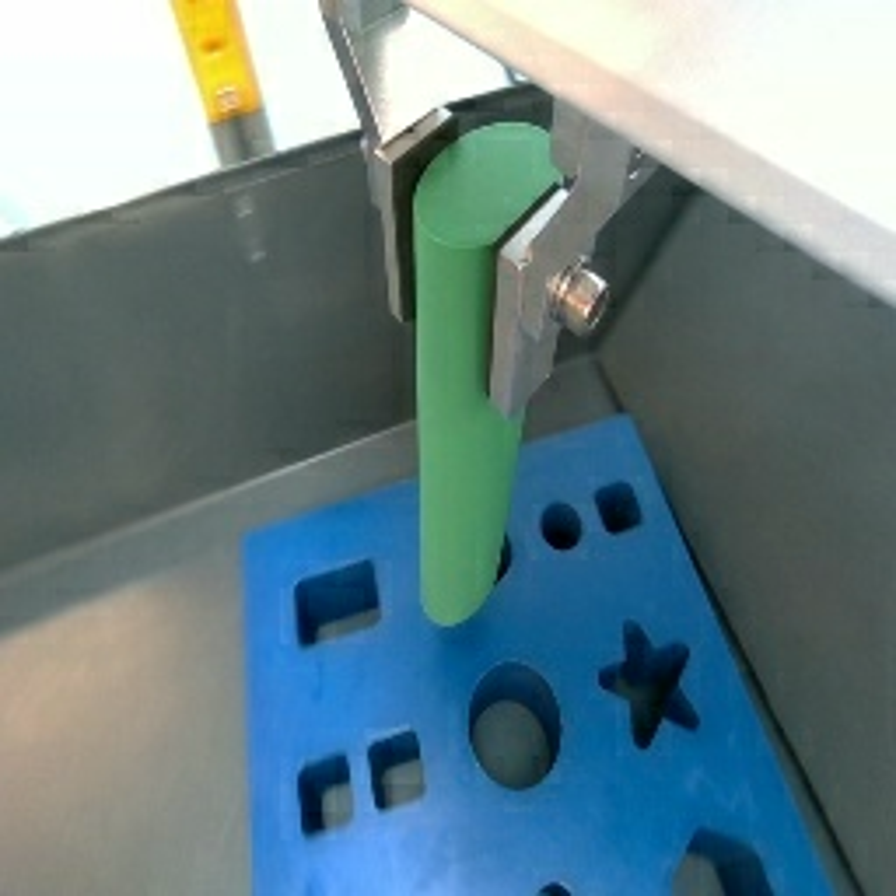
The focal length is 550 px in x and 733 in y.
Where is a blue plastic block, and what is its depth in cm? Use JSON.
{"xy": [663, 757], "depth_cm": 24.1}
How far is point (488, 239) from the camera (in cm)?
11.9
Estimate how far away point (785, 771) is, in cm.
28.0
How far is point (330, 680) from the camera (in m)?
0.263
